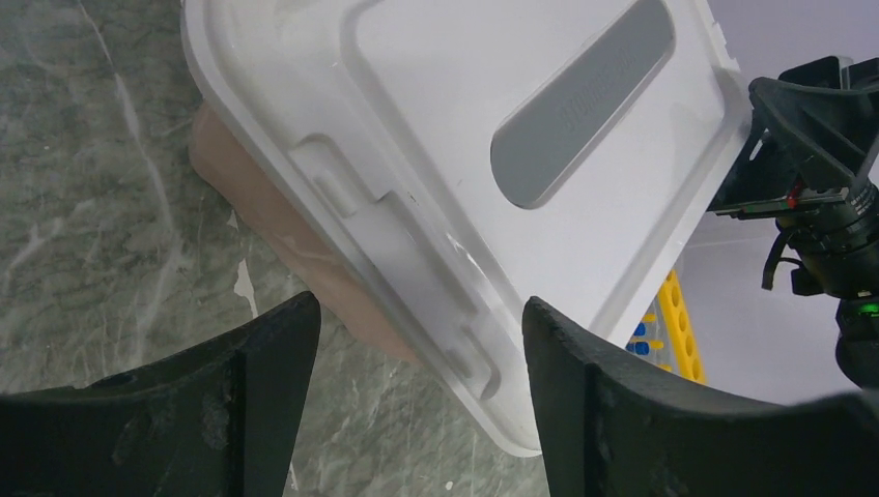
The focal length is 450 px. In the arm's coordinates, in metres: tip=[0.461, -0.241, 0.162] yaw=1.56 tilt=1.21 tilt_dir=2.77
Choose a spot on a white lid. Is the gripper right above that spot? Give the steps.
White lid: at (422, 113)
Spot straight below the gripper: (419, 303)
Offset right in the image ≈ -0.006 m
Offset up in the image ≈ 0.064 m
Image right, in the arm's axes = (cos(yaw), sin(yaw)) = (cos(1.56), sin(1.56)) = (0.011, 1.000)
Image up, in the arm's axes = (-sin(yaw), cos(yaw)) = (-1.000, 0.011)
Move = offset right * image right + offset up * image up = -0.006 * (0.011, 1.000) + 0.064 * (-1.000, 0.011) = (-0.064, -0.005) m
Goal = tip + move = (0.461, -0.241) + (-0.064, -0.005) = (0.397, -0.246) m
Distance to move = sqrt((-0.064)^2 + (-0.005)^2) = 0.064 m
Lined up (within 0.02 m)? 0.064 >= 0.02, so no
